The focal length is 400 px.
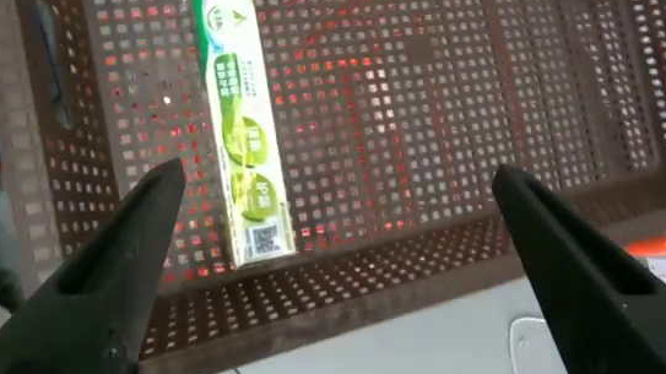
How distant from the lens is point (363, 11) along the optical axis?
0.323 metres

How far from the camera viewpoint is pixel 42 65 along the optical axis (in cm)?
20.0

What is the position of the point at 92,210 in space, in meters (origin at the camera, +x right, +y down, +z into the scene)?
(-0.141, 0.014, 0.226)

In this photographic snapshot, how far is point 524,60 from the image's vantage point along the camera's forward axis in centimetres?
37.4

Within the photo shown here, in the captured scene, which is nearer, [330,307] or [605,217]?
[330,307]

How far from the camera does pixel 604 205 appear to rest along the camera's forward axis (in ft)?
1.151

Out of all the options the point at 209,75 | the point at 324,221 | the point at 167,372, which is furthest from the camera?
the point at 324,221

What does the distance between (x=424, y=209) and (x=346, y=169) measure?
74mm

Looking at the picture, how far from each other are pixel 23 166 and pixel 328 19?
0.753 ft

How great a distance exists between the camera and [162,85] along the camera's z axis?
27.5 centimetres

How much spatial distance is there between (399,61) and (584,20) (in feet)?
0.704

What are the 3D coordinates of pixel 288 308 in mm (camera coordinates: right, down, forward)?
(-27, 73, 238)

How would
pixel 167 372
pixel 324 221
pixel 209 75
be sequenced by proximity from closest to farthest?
pixel 167 372, pixel 209 75, pixel 324 221

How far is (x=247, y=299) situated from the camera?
0.821ft

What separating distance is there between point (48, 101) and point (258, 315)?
163mm

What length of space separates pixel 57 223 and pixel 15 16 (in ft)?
0.344

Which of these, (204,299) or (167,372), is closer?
(167,372)

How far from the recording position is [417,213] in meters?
0.325

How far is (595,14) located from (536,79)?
10.1cm

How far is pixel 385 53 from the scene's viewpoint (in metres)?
0.326

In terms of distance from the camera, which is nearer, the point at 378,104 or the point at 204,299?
the point at 204,299

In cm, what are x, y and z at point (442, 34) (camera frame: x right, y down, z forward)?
(9.3, -13.0, 34.5)

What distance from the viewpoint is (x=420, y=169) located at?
0.330 meters
